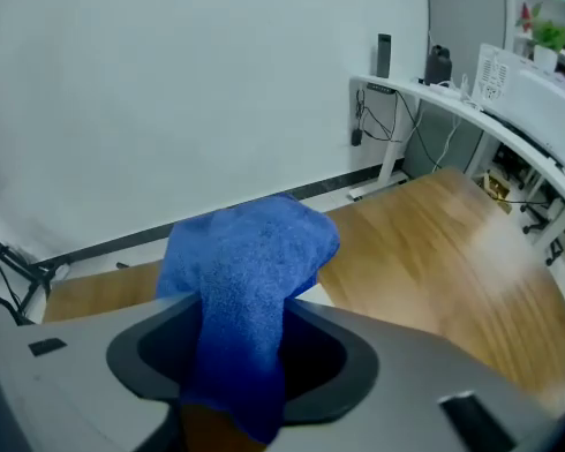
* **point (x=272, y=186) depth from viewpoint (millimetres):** 1144
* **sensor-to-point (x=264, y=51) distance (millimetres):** 525
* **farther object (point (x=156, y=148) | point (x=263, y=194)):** point (x=263, y=194)
